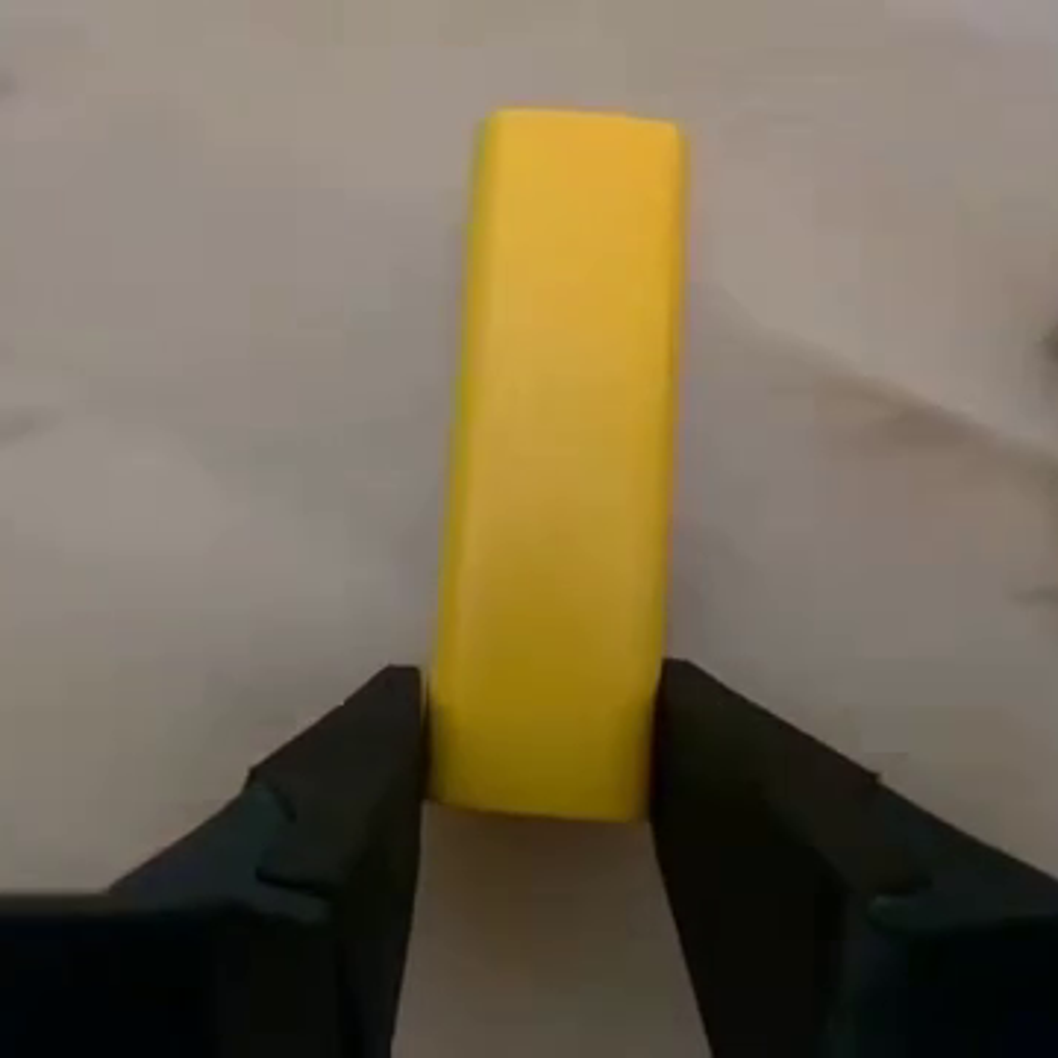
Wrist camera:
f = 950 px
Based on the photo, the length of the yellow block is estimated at 6.8 cm.
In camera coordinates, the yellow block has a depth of 8.7 cm.
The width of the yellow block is 2.0 cm.
